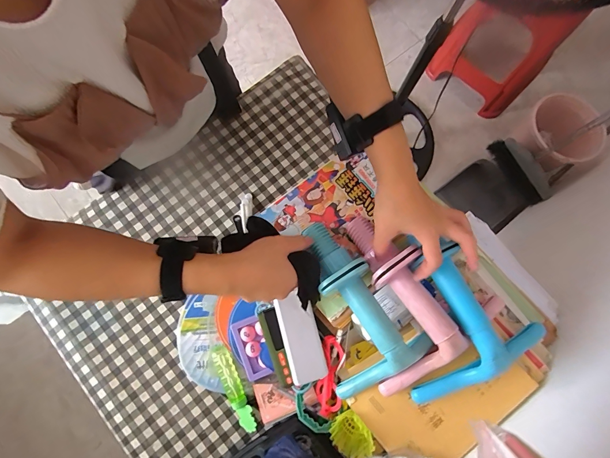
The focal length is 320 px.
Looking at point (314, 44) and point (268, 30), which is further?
point (268, 30)

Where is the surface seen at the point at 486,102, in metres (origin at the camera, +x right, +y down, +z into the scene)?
(0.717, -0.496, 1.271)

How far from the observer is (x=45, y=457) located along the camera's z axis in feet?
3.65

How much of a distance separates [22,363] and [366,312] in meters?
1.51

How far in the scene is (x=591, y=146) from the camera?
3.283ft

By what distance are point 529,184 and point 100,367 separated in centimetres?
130.2

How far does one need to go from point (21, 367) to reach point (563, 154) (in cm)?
211.5

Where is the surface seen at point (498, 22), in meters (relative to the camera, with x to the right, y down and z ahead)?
(0.769, -0.822, 1.283)

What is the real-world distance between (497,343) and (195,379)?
1.453ft

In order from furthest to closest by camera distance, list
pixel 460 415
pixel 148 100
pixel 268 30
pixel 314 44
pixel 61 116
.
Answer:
1. pixel 268 30
2. pixel 460 415
3. pixel 314 44
4. pixel 148 100
5. pixel 61 116

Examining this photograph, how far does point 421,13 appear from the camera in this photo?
5.554 feet

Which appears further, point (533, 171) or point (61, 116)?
point (533, 171)

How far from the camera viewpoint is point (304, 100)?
0.62m

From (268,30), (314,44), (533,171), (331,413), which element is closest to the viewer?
(314,44)

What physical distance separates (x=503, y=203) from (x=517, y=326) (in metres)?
0.91

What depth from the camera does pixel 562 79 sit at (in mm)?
1371

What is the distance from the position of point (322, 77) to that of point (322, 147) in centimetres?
26.0

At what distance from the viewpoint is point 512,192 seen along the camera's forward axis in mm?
1175

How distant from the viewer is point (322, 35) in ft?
1.01

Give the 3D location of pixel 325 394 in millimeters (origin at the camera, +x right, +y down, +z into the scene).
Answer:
(31, 251, 489)

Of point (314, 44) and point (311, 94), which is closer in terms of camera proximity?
point (314, 44)

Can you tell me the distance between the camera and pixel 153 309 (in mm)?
546

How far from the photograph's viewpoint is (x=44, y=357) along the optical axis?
1304mm
